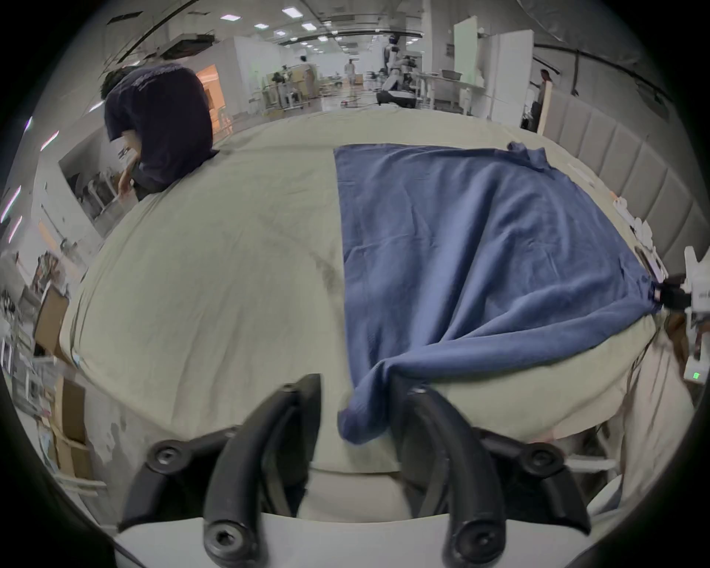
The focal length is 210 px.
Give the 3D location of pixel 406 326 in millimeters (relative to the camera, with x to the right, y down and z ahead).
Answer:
(37, 31, 150)

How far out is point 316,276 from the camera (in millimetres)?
188

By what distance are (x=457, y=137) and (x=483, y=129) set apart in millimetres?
272

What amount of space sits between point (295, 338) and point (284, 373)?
1.13 inches

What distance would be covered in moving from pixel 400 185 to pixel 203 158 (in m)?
0.71

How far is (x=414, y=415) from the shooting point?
0.235ft

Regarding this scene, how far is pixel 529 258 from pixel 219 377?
12.96 inches

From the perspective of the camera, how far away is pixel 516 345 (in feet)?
0.40

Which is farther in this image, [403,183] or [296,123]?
[296,123]

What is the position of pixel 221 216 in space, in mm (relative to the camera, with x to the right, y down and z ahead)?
(-203, -105, 268)

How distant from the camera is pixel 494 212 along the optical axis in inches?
9.32

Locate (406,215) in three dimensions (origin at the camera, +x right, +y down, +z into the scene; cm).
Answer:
(5.8, -8.0, 22.8)

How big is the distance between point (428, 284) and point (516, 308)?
0.267 ft

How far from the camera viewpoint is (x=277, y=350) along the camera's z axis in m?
0.15

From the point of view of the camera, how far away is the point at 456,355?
0.405ft

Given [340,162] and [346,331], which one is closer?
[346,331]

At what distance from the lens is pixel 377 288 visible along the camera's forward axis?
0.17 metres

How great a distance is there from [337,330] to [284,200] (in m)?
0.21

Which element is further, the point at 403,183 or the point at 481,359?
the point at 403,183

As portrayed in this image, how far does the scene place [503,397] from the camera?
0.11 meters

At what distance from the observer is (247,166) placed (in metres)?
0.38

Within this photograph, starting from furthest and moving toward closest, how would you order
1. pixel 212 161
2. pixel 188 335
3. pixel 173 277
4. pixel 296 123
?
pixel 296 123 > pixel 212 161 > pixel 173 277 > pixel 188 335

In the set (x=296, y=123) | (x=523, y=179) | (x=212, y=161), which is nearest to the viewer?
(x=523, y=179)
